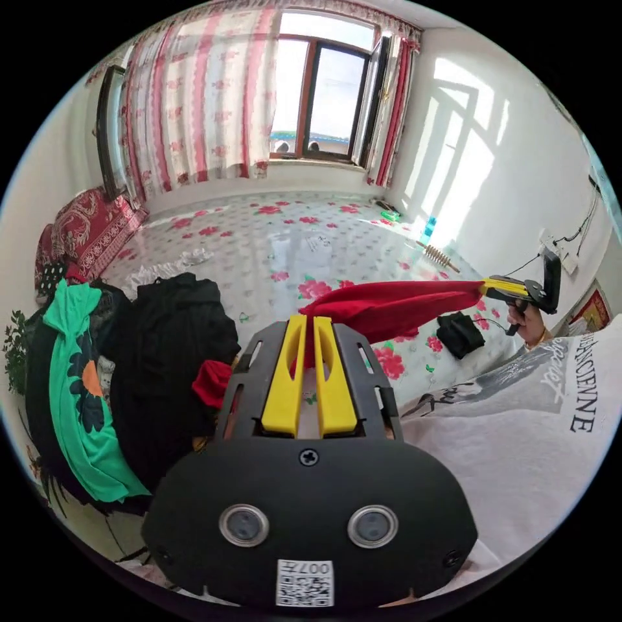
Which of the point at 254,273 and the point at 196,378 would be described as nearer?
the point at 196,378

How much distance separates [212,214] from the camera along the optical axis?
5.093 ft

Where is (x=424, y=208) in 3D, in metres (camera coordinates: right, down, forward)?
(1.289, -1.247, 1.665)

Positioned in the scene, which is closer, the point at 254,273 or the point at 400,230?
the point at 254,273

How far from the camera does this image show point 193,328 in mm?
647

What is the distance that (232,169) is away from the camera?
1487mm

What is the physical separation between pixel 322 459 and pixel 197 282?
1048mm

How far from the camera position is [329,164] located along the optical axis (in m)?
1.736

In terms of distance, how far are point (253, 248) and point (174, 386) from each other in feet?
3.321

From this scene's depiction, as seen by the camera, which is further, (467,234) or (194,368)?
(467,234)

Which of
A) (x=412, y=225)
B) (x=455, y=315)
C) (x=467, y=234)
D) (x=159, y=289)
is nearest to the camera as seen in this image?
(x=159, y=289)

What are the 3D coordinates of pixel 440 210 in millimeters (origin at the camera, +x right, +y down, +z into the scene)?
(1362, -1129, 1471)

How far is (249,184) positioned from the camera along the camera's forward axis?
1.736 metres

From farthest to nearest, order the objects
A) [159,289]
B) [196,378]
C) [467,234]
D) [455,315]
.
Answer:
[467,234] → [455,315] → [159,289] → [196,378]

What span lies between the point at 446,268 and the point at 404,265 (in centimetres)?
50.9

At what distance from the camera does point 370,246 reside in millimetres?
1382

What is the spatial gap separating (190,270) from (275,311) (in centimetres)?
70.0

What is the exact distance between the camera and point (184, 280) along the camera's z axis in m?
0.788

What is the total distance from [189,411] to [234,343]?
0.304 m

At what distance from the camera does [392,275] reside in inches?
46.24

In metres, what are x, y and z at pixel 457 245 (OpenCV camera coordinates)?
(1.467, -0.714, 1.437)

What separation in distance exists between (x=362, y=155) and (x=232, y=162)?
59.15 inches

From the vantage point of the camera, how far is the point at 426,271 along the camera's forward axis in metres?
1.283
